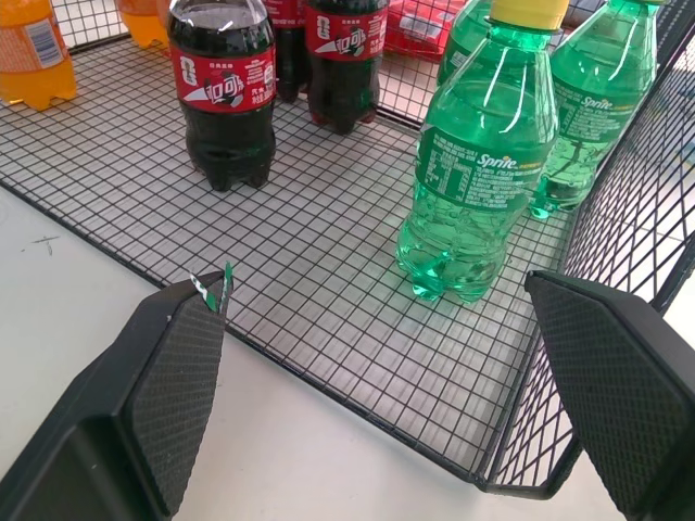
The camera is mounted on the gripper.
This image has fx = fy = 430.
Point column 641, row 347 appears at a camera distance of 2.5 inches.
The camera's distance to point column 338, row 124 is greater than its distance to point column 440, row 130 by 6.5 inches.
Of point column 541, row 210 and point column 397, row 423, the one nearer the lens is point column 397, row 423.
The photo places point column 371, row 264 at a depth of 11.2 inches.
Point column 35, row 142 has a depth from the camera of 13.0 inches.
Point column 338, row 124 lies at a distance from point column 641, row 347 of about 12.8 inches.
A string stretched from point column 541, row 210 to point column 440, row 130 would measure 6.7 inches.
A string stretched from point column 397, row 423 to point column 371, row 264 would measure 4.2 inches.
